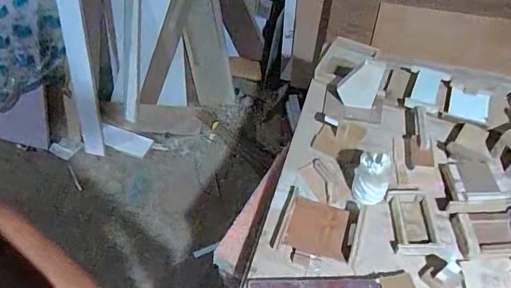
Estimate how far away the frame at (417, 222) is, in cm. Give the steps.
Edge pixels: (414, 189), (414, 255)
Real span ≈ 12.0 cm
Span in the image = 255 - 189 = 66 px
Focal length ≈ 430 px
Distance from the camera = focal length * real span / span in the image = 430 * 12.0 / 66 = 78.2 cm
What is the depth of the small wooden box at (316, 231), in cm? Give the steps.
Edge pixels: (277, 220), (354, 242)
Real span ≈ 14.9 cm
Span in the image = sqrt((354 - 277)^2 + (242 - 220)^2) = 80 px
Distance from the camera = focal length * real span / span in the image = 430 * 14.9 / 80 = 80.1 cm
